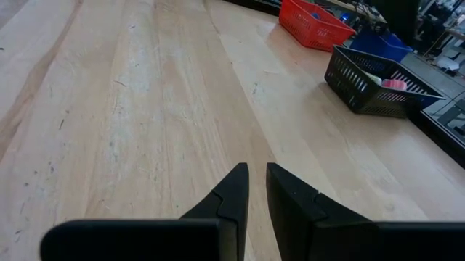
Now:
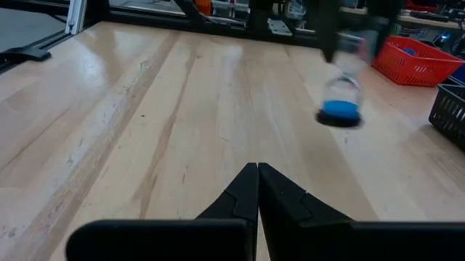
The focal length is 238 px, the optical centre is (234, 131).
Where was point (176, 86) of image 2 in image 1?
[58, 19]
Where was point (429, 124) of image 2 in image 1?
[324, 81]
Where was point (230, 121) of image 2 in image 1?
[130, 65]
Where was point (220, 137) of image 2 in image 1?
[116, 81]
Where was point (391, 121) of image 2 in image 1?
[295, 77]
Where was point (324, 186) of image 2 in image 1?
[229, 132]
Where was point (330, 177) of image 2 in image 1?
[236, 124]
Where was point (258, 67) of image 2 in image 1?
[169, 12]
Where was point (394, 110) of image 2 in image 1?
[298, 68]
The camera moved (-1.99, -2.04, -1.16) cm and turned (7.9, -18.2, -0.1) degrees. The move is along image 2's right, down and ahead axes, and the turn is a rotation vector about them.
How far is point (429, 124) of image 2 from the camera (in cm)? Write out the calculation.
Same point in image 1: (324, 81)
Lens distortion: small
Corrected for the turn = (324, 81) rotated by (-7.9, 18.2, 0.1) degrees = (423, 109)
Parallax in y = 109 − 124 = -15 px
Pixels from centre = 109 − 131 = -22 px
Depth = (focal length × move down − pixels from centre × move ahead) ÷ parallax = (238 × (-2.04) − (-22) × (-1.16)) ÷ (-15) = (-485.52 − 25.52) ÷ (-15) = -511.04 ÷ (-15) = 34.1 cm
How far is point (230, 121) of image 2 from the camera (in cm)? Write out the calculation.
Same point in image 1: (130, 65)
Lens distortion: small
Corrected for the turn = (130, 65) rotated by (-7.9, 18.2, 0.1) degrees = (213, 103)
Parallax in y = 103 − 121 = -18 px
Pixels from centre = 103 − 131 = -28 px
Depth = (focal length × move down − pixels from centre × move ahead) ÷ parallax = (238 × (-2.04) − (-28) × (-1.16)) ÷ (-18) = (-485.52 − 32.48) ÷ (-18) = -518 ÷ (-18) = 28.8 cm
